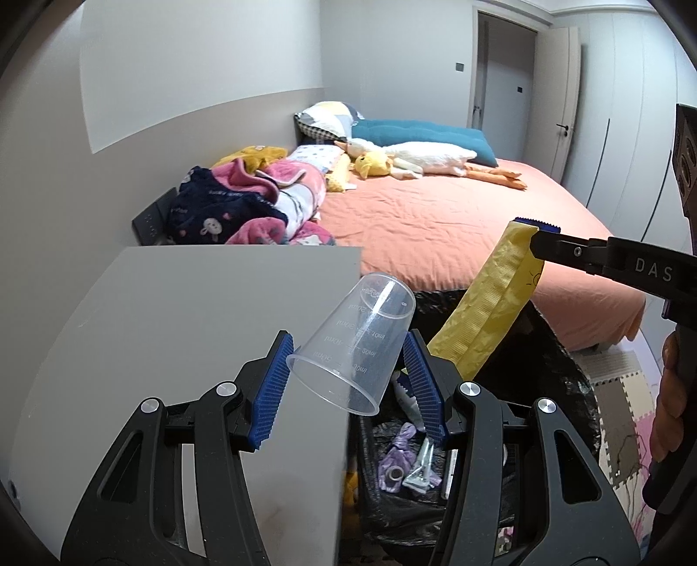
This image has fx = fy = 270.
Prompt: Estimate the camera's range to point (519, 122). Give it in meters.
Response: 3.101

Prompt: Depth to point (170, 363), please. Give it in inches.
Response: 9.4

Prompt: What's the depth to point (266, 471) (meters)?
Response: 0.167

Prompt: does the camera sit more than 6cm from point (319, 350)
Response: yes

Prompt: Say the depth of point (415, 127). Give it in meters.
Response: 1.721

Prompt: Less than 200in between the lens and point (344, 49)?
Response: yes

